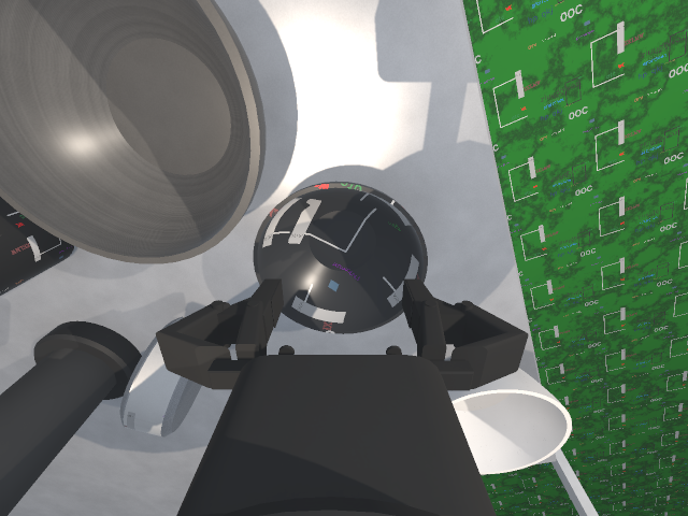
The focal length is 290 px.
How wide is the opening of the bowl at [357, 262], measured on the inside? Approximately 10.2 centimeters
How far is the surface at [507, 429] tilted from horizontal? Approximately 70°
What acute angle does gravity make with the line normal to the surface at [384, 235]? Approximately 39°
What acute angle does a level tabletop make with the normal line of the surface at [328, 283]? Approximately 49°
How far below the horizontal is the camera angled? Approximately 61°
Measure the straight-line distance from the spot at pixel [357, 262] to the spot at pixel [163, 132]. Approximately 15.4 centimeters
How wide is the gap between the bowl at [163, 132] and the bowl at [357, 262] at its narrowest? Approximately 1.1 centimeters
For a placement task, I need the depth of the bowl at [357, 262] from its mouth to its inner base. Approximately 3.8 centimeters
